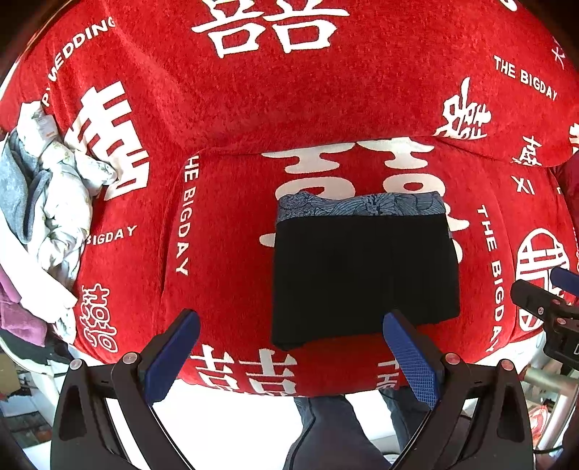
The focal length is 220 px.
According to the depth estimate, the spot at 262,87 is 30.3cm from the camera.
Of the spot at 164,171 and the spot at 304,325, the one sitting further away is the spot at 164,171.
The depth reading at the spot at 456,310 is 24.6cm.
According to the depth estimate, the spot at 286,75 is 28.4cm from the camera.
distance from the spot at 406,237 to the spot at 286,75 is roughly 31.2cm
